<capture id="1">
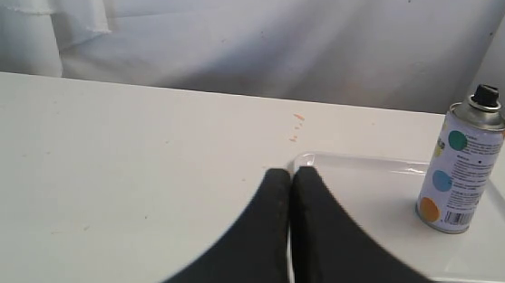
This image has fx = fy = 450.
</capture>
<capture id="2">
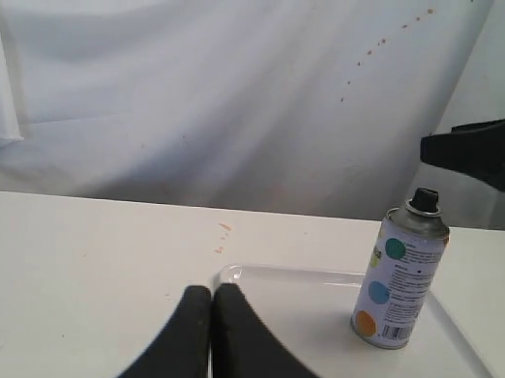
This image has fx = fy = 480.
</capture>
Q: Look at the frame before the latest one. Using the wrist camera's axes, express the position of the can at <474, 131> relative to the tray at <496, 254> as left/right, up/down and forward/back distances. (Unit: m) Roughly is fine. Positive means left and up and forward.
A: (+0.03, +0.13, -0.03)
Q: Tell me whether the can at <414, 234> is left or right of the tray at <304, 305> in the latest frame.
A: right
